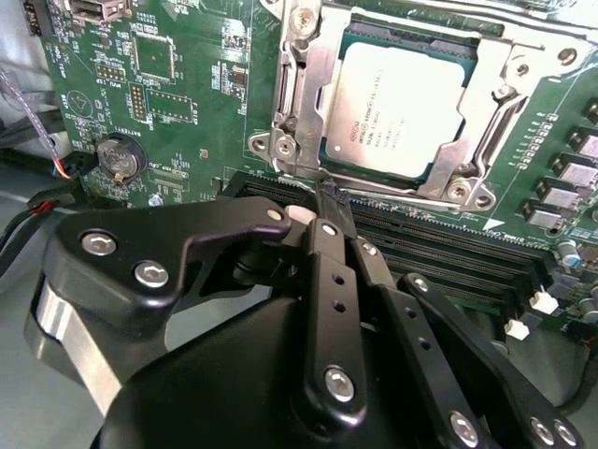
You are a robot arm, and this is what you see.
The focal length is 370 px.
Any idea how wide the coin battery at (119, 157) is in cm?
That'd be about 2.2 centimeters.
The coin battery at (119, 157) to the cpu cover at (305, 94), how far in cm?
It comes to 9.6 centimeters.
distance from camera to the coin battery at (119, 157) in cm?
Depth: 17.1 centimeters.
